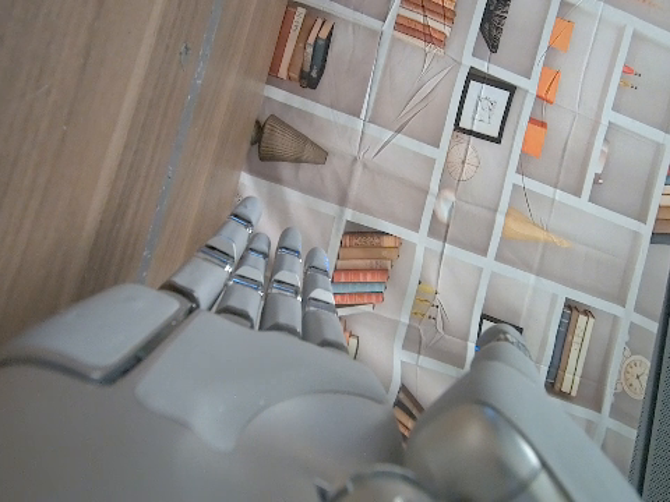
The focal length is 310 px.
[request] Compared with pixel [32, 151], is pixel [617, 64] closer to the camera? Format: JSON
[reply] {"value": false}
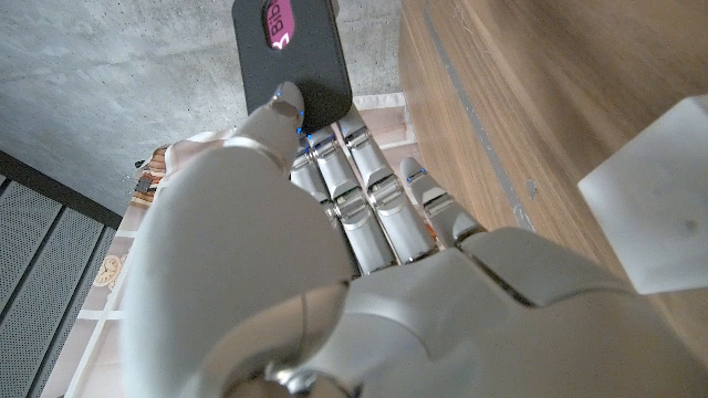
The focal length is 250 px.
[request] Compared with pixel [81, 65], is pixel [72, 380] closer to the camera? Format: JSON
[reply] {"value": true}
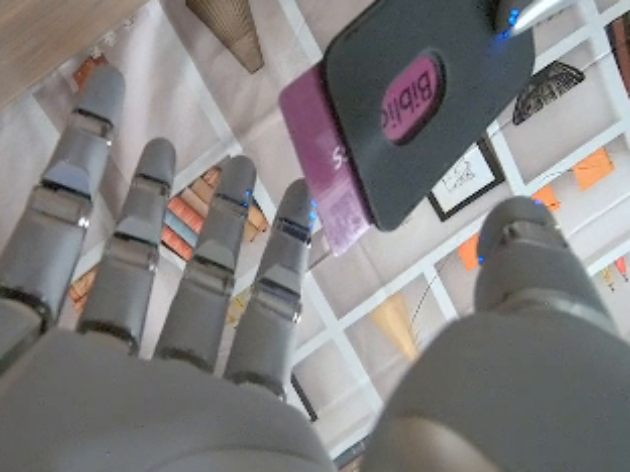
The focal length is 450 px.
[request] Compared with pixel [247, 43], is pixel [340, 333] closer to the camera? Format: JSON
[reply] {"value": false}
